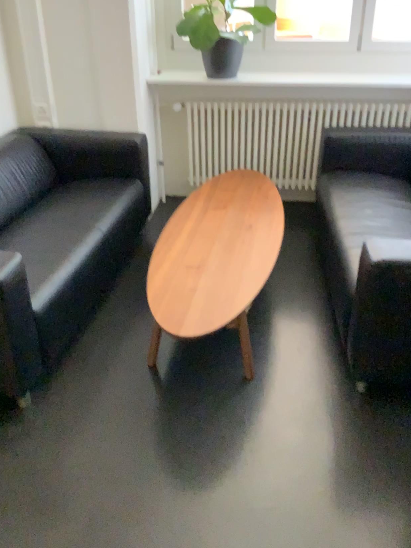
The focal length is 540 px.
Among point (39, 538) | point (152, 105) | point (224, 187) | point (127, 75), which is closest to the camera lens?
point (39, 538)

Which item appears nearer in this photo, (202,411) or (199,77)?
(202,411)

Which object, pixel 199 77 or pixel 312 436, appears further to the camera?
pixel 199 77

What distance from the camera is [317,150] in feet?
11.4

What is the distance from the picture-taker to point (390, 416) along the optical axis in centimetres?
211

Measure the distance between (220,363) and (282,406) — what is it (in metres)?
0.35

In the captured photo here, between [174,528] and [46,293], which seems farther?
[46,293]

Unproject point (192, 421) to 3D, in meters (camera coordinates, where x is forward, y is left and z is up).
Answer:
(2.10, 0.05, -0.57)

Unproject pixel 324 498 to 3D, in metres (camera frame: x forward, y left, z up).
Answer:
(1.79, -0.39, -0.73)

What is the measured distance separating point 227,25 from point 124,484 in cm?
273

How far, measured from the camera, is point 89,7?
3.06 metres

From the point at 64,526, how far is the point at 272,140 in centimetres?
278

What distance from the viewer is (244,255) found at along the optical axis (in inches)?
94.7

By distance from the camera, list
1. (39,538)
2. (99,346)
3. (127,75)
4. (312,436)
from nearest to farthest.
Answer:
(39,538) < (312,436) < (99,346) < (127,75)

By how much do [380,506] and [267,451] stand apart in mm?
409

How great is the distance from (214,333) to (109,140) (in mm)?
1413

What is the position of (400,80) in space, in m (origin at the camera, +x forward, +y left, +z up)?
(3.42, -1.25, 1.24)

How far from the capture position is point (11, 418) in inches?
83.5

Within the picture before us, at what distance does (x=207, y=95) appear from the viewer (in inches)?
145

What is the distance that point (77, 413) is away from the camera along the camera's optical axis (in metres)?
2.15

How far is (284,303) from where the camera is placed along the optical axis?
2.78 m

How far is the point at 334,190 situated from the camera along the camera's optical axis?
295cm

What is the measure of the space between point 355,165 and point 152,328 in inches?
65.3
